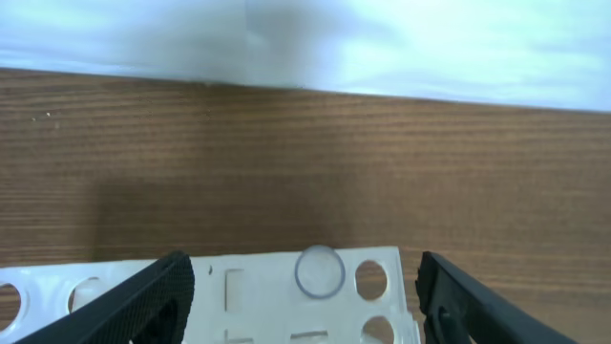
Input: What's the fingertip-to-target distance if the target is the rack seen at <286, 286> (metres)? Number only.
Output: 0.042
